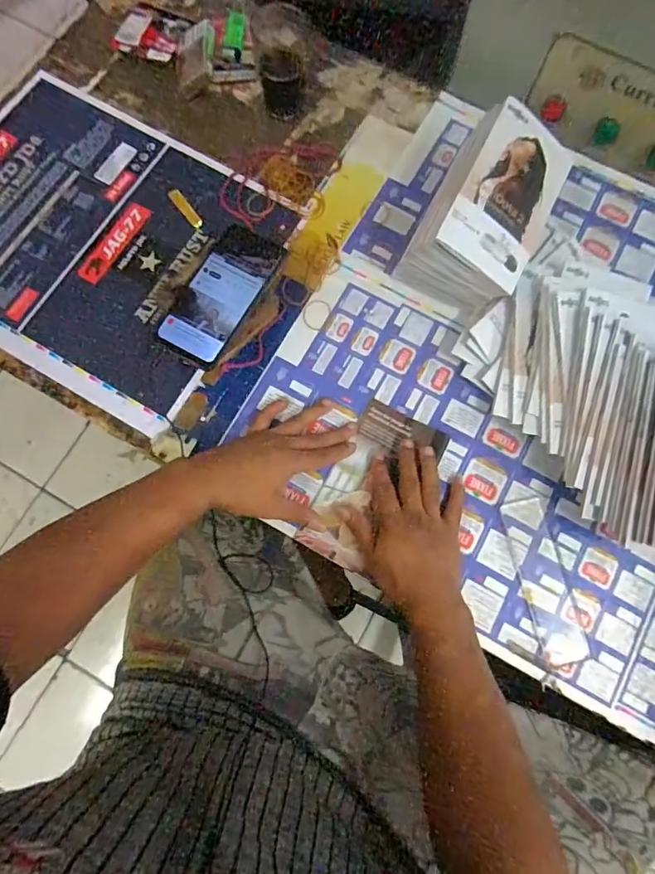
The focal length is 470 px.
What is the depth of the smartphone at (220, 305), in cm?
49.4
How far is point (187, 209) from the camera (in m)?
0.568
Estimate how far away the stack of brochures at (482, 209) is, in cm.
51.2
